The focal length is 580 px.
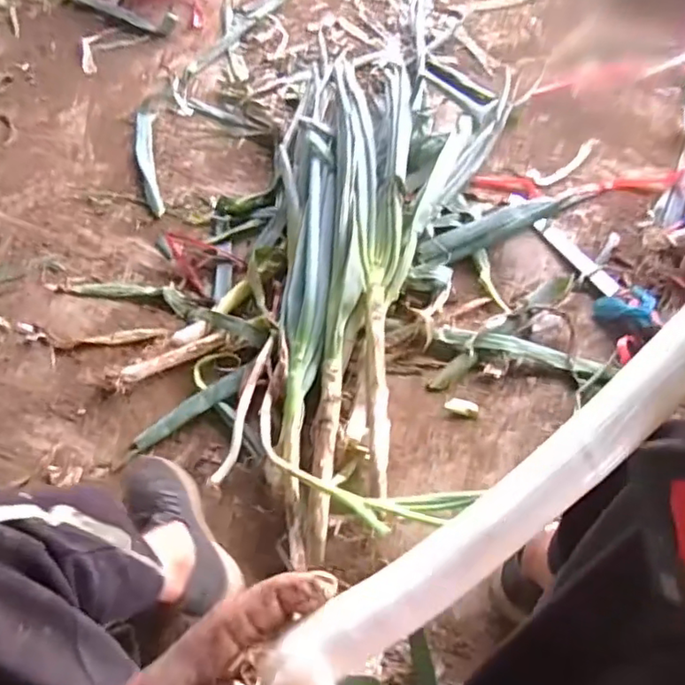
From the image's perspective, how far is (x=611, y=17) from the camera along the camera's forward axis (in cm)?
139.2

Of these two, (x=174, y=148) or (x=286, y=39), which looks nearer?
(x=174, y=148)

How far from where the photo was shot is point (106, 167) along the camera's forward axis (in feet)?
4.078

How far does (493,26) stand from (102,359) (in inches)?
46.81

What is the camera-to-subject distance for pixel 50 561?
399mm

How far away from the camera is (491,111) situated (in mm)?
1206

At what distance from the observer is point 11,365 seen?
97.4 centimetres

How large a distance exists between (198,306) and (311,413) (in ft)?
1.004

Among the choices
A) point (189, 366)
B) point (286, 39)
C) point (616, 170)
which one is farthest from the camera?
point (286, 39)

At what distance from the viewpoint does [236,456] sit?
0.822 m

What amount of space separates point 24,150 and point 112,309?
1.774 feet

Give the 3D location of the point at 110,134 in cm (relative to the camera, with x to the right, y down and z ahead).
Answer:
(-52.0, -46.4, 129.5)

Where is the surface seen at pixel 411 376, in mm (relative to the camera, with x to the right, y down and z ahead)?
(109, 54, 916)

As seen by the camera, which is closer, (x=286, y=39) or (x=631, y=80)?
(x=631, y=80)

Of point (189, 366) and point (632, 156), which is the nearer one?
point (189, 366)

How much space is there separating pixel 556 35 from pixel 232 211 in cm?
90.9

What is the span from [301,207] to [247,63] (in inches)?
23.54

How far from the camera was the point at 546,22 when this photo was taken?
1412 mm

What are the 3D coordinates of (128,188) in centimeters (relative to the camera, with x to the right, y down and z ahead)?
(-44.3, -32.0, 120.1)

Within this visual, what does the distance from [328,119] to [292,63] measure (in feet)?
1.182

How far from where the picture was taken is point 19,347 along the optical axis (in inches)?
39.16

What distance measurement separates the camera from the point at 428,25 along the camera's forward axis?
139.6 centimetres

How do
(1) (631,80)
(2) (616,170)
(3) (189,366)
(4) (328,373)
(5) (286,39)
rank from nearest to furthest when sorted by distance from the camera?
(4) (328,373) < (3) (189,366) < (2) (616,170) < (1) (631,80) < (5) (286,39)
